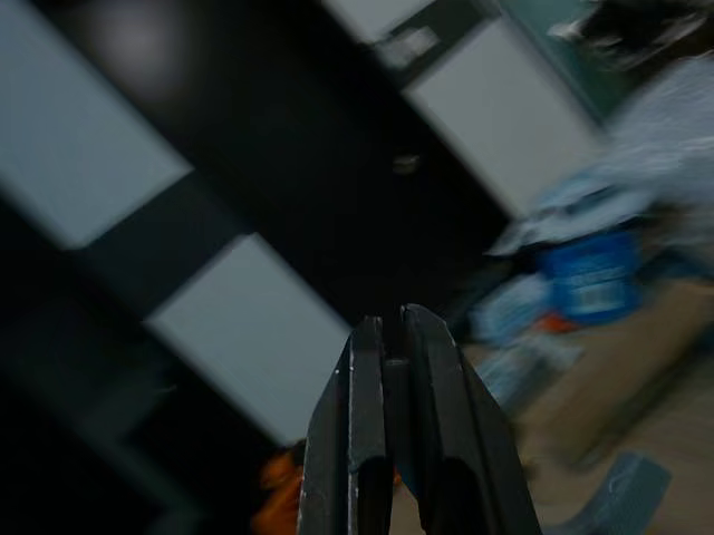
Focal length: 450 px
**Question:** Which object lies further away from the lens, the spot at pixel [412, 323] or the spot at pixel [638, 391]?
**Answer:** The spot at pixel [638, 391]

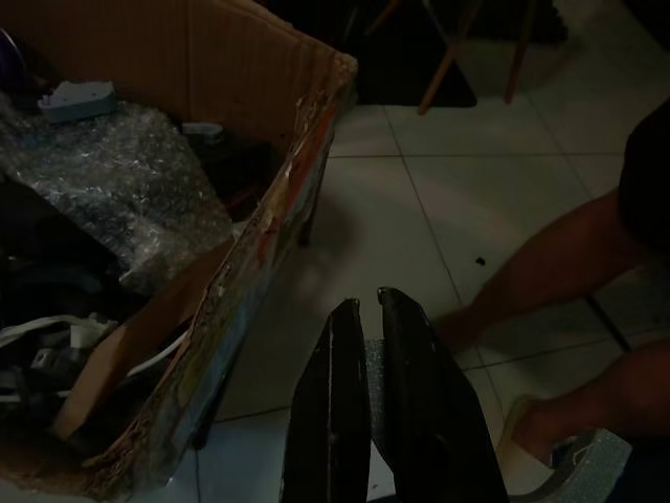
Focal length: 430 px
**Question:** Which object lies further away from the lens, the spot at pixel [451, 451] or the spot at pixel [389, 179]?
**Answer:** The spot at pixel [389, 179]

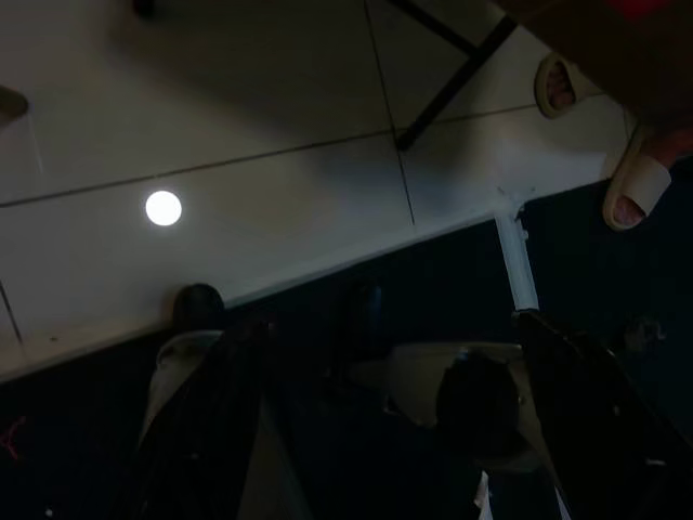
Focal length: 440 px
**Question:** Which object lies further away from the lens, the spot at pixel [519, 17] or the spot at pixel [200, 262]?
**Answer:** The spot at pixel [200, 262]

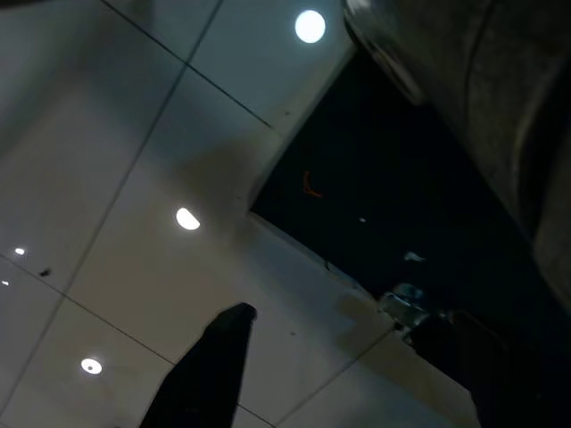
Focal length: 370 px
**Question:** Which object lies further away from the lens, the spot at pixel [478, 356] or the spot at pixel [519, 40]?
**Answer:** The spot at pixel [519, 40]

